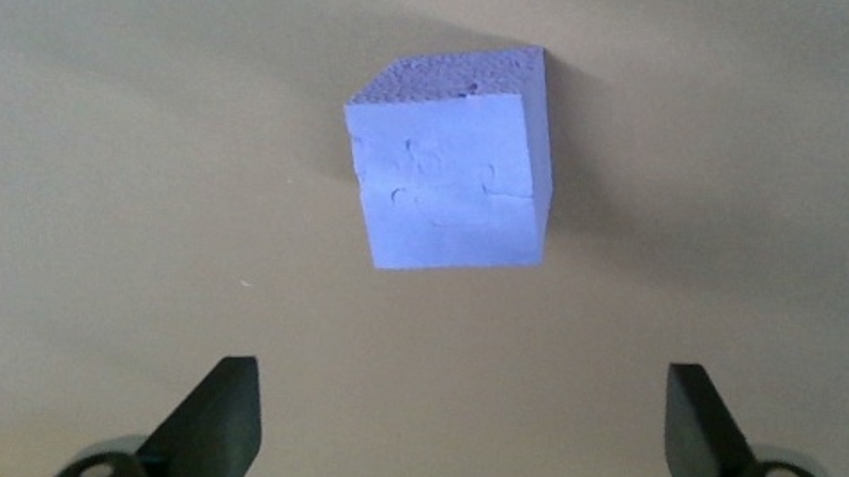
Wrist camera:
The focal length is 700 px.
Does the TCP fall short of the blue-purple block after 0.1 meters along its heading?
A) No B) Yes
A
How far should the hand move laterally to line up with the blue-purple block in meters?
0.008 meters to the left.
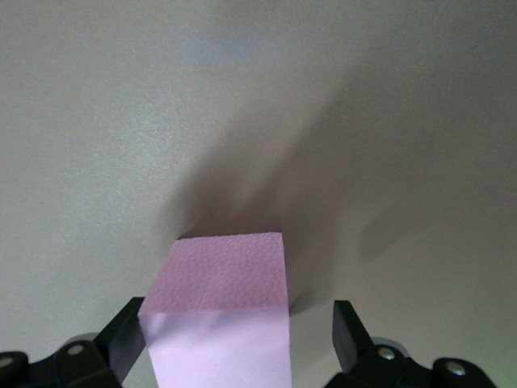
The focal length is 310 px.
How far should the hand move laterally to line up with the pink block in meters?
0.008 meters to the left.
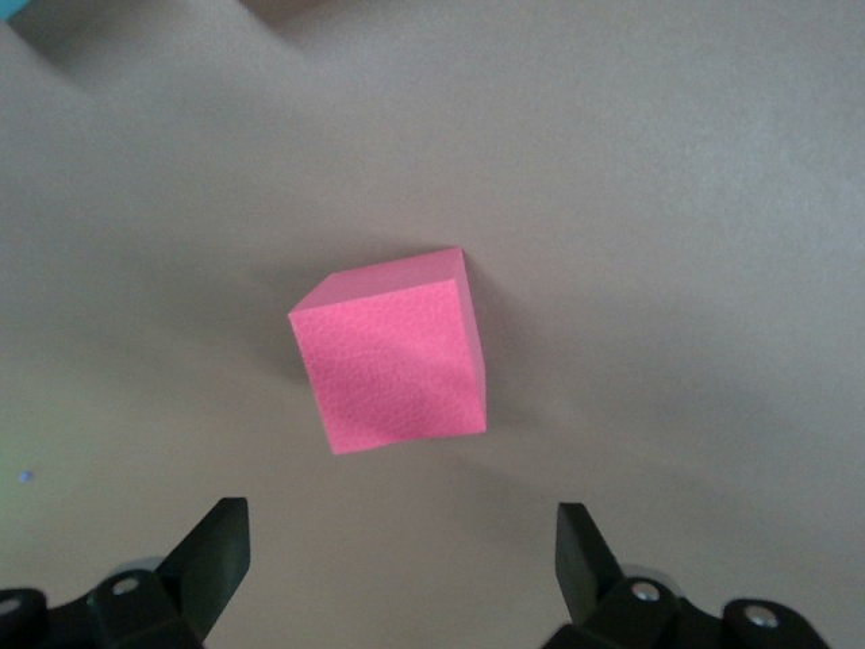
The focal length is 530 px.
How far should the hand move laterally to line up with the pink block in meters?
0.007 meters to the left.
